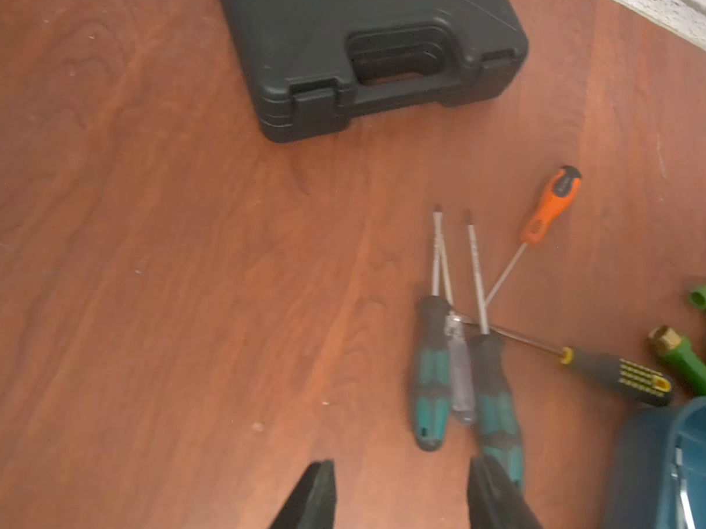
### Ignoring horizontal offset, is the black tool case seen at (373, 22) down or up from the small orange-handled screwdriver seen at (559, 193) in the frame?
up

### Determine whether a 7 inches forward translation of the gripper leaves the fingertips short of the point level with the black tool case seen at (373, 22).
yes

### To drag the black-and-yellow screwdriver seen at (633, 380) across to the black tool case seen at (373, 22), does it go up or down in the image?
up

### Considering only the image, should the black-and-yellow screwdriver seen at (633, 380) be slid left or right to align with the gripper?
left

